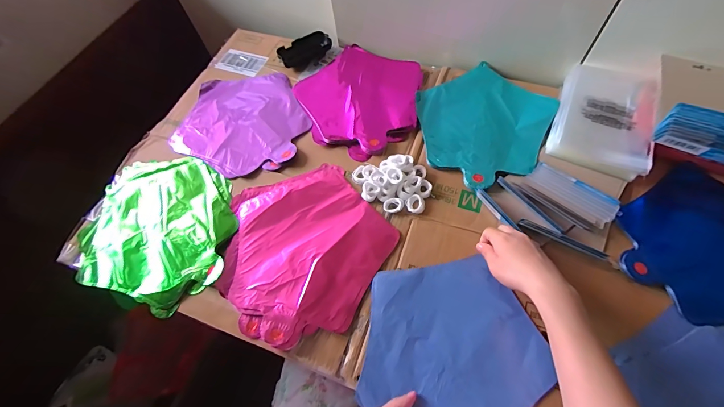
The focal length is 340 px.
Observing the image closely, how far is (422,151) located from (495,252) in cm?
22.1

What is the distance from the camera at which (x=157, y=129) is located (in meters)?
0.659

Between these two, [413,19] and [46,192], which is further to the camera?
[46,192]

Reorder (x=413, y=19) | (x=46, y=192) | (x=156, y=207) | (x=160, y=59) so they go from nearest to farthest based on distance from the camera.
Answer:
(x=156, y=207), (x=413, y=19), (x=46, y=192), (x=160, y=59)

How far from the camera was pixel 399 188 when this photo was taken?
0.522m

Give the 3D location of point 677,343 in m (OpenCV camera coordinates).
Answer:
(0.383, 0.169, 0.408)

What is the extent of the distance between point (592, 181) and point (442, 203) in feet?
0.766

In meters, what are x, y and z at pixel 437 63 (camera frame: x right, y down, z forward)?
(0.149, -0.278, 0.667)

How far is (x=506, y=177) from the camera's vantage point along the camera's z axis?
0.517 meters

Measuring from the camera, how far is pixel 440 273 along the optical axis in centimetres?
46.8

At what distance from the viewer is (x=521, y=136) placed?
0.560 m

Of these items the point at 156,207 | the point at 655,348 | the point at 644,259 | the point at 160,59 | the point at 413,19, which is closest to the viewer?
the point at 655,348

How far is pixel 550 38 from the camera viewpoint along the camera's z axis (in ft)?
2.002

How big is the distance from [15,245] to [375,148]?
84.9 cm

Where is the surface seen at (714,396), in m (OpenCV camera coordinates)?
(0.407, 0.223, 0.389)

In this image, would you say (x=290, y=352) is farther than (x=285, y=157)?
No

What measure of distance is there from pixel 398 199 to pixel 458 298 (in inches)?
6.54

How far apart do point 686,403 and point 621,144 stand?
14.04 inches

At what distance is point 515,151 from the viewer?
21.41 inches

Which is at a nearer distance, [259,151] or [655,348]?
[655,348]

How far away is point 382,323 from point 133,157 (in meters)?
0.549

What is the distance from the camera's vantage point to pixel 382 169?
52.9cm

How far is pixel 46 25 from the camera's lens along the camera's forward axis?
2.767 ft
